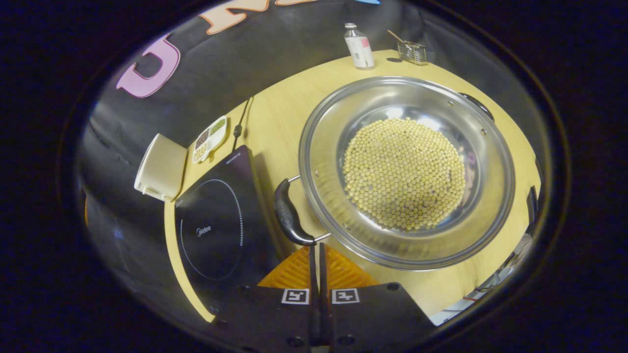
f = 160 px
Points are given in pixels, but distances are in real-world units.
distance from the spot at (x=213, y=135) to the spot at (x=191, y=255): 38.2 centimeters.
straight-line distance the spot at (x=402, y=160) to the spot at (x=256, y=153): 28.2 centimeters.
the spot at (x=213, y=135) depth beyond the spot at (x=426, y=218): 23.0 centimeters.
the spot at (x=206, y=253) / the spot at (x=419, y=183) distance: 35.4 centimeters.
nearer of the spot at (x=419, y=183) and the spot at (x=256, y=153): The spot at (x=419, y=183).
measured depth of the spot at (x=191, y=255): 19.5 centimeters.
depth to the spot at (x=206, y=253): 18.9 centimeters.
range to the spot at (x=402, y=160): 20.8 centimeters.
